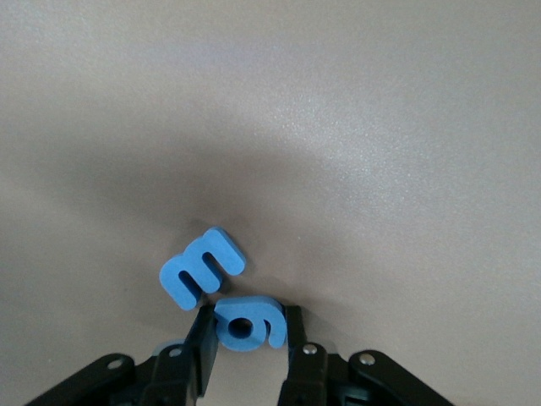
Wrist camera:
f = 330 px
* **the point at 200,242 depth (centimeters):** 14.5
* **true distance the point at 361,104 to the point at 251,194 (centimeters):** 6.3
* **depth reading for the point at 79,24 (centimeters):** 13.9
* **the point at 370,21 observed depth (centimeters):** 13.8
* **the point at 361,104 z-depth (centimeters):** 14.3
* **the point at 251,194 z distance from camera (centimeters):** 15.0
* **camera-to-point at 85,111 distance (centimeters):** 14.5
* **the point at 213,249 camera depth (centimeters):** 14.5
